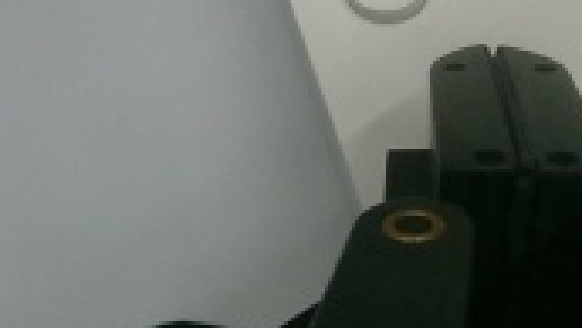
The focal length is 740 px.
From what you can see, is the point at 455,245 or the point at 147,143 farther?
the point at 147,143

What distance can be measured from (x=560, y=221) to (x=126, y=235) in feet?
0.310

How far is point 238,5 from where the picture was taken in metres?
0.166

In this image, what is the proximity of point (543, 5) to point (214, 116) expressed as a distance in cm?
7.1

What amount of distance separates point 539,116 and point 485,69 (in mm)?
15

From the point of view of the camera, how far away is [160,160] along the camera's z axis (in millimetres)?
155

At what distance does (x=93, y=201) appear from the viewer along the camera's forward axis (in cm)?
15.4

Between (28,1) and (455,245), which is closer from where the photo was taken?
(455,245)

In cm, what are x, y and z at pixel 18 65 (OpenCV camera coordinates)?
(-5.6, -2.1, 17.1)

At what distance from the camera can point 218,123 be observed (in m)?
0.156

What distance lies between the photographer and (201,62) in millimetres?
162

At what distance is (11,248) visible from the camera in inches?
6.07

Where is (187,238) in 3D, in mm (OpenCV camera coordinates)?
(-19, 14, 147)

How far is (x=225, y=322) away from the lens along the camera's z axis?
139 mm

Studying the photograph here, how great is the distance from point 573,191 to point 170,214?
0.091 m

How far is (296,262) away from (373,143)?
3.9cm

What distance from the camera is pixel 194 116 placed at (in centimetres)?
15.7

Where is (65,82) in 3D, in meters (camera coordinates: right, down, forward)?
(-0.046, -0.017, 0.167)

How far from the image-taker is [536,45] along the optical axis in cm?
11.6

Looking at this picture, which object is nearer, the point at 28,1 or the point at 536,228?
the point at 536,228

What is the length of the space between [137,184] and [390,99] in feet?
0.197
